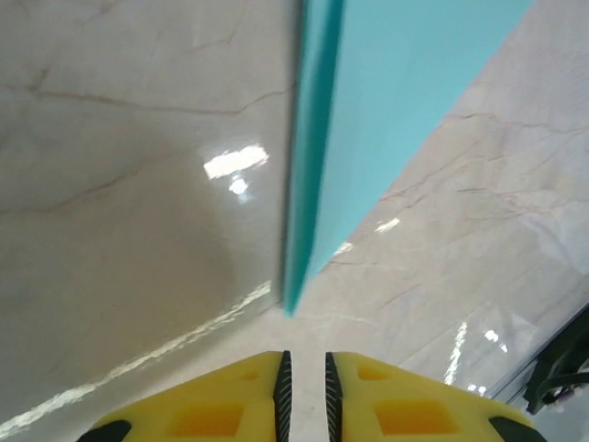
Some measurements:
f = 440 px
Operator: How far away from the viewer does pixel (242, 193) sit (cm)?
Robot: 8.5
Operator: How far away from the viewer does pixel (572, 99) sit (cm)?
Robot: 15.4
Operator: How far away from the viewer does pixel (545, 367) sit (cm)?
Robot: 30.6
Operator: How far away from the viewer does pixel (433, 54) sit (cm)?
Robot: 9.9
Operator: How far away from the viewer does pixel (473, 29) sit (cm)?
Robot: 10.4
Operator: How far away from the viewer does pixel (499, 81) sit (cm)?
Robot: 12.0
